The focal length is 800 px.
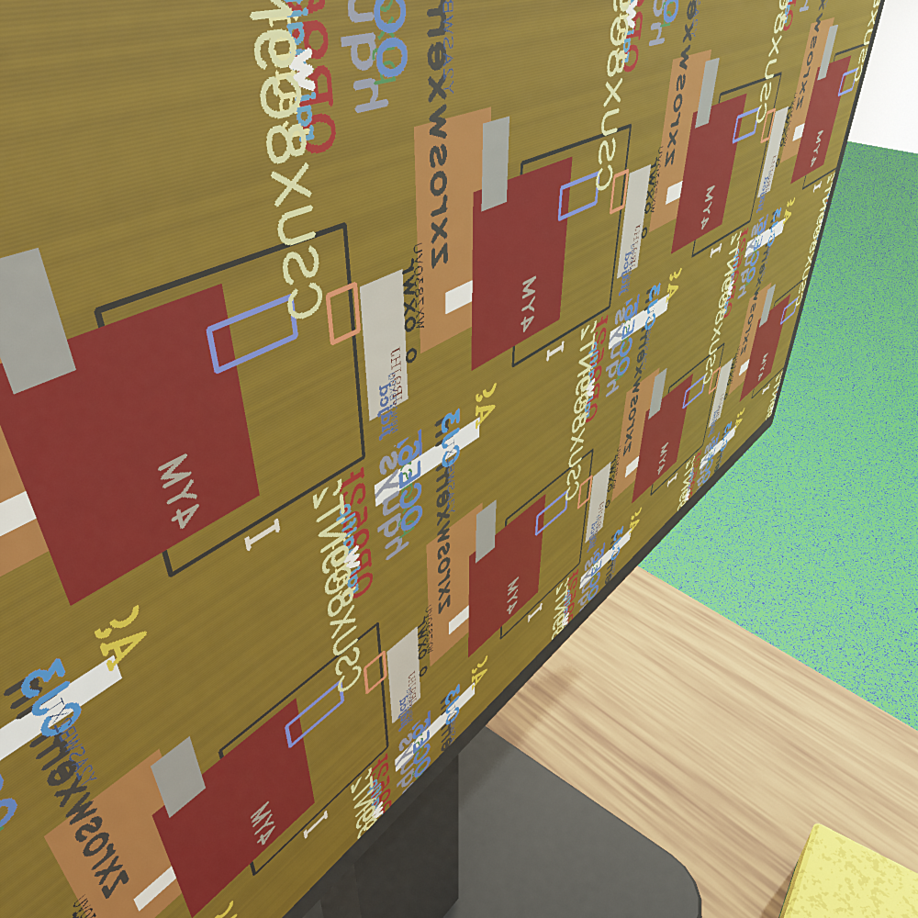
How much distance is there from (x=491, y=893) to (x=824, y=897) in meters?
0.14

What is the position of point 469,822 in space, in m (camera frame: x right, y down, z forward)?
(0.005, 0.180, 0.395)

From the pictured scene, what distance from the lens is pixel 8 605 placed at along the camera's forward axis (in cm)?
12.1

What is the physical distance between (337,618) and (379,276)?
0.268 feet

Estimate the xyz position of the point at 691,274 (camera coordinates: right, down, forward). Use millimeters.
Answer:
(82, -65, 280)

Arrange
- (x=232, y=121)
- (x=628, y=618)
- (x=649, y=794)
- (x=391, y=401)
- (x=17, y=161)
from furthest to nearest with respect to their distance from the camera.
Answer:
(x=628, y=618) > (x=649, y=794) > (x=391, y=401) > (x=232, y=121) > (x=17, y=161)

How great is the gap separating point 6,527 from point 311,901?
169 millimetres

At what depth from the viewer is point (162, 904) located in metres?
0.18

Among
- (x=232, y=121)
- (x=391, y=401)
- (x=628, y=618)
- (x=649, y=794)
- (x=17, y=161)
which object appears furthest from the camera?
(x=628, y=618)

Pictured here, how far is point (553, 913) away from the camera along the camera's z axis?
0.36m

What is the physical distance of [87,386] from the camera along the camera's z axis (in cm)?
11.8

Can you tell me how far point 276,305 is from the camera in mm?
140

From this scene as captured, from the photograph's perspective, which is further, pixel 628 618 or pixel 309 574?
pixel 628 618

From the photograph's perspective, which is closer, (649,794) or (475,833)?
(475,833)

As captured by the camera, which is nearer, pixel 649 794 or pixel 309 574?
pixel 309 574

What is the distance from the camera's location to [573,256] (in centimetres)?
21.3

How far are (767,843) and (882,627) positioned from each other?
115.8 cm

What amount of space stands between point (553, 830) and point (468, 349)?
293 millimetres

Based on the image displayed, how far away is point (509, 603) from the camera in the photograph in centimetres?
26.3

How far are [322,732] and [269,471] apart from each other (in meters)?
0.08

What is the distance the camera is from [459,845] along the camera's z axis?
38.6cm

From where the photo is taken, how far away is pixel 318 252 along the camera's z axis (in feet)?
0.47

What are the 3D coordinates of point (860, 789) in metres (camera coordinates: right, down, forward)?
(0.212, 0.174, 0.421)
